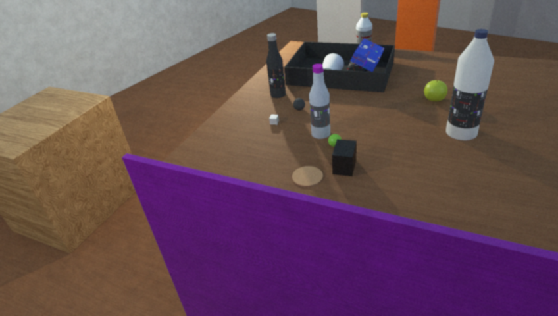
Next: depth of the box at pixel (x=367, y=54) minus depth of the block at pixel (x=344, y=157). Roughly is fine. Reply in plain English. That's about 0.4 m.
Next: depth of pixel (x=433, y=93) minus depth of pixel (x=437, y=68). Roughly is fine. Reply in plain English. That's about -0.2 m.
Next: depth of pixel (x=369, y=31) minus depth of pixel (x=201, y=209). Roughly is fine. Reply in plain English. That's about 0.6 m.
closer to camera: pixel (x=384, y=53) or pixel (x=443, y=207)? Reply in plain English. The closer one is pixel (x=443, y=207).
